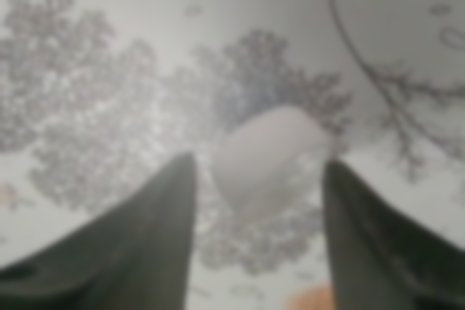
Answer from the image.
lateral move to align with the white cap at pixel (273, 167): 0.4 cm right
